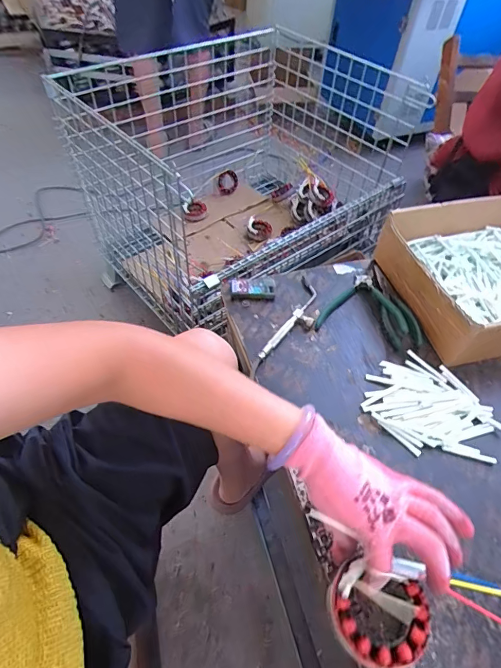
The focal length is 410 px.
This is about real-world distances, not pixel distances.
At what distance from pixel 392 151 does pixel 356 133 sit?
0.129m

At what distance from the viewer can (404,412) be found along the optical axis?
0.508m

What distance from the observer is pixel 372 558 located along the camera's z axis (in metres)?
0.351

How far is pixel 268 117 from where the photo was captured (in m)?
1.514

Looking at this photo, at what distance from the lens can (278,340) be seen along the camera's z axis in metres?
0.572

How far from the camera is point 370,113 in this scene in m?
1.229

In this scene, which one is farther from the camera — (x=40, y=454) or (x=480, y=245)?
(x=480, y=245)

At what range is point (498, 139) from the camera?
0.961 meters

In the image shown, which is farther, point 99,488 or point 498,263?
point 498,263

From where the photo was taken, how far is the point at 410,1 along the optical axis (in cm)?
151.3

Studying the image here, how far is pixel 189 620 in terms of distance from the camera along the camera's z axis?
83.8cm

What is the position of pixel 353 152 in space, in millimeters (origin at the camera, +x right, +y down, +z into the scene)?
(340, -598, 1356)

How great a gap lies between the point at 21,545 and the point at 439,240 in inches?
27.87

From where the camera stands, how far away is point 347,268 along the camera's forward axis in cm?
67.3

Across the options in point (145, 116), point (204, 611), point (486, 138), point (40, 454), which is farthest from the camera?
point (145, 116)

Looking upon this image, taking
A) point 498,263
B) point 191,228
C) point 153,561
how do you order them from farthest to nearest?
point 191,228 → point 498,263 → point 153,561

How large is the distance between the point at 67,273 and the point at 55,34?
1.448m

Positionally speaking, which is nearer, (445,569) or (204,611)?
(445,569)

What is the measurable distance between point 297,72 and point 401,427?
4.272 ft

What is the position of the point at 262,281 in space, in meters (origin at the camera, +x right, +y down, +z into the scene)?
(0.019, -0.081, 0.632)

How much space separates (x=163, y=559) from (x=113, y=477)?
1.839ft

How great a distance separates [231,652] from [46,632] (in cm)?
58.7

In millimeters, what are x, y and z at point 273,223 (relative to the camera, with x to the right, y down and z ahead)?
(83, -400, 1489)
